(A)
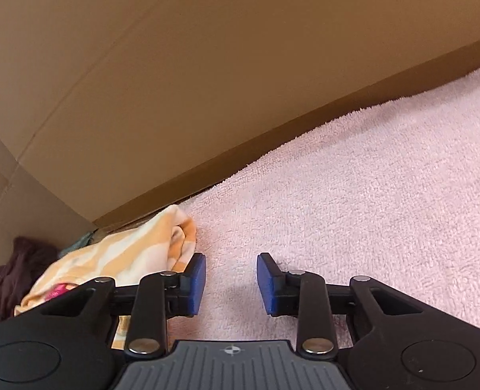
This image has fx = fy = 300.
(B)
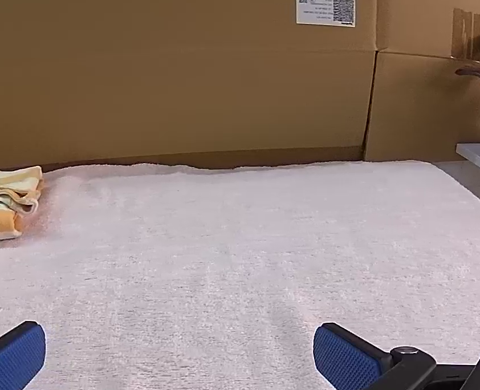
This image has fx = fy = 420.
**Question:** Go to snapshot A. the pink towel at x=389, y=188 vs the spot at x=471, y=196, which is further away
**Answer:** pink towel at x=389, y=188

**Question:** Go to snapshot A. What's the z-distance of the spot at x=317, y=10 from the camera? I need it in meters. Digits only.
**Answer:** 0.182

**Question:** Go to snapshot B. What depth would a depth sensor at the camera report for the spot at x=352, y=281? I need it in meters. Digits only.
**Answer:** 0.330

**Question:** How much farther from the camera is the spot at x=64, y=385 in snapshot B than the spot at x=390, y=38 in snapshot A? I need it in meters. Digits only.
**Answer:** 0.045

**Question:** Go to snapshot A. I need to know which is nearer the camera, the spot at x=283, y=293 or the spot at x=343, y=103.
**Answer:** spot at x=283, y=293

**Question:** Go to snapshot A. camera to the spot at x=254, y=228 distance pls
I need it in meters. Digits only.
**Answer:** 0.194

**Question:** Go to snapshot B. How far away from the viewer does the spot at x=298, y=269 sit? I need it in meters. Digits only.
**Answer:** 0.348

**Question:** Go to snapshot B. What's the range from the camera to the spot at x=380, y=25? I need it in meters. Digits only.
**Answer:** 0.500

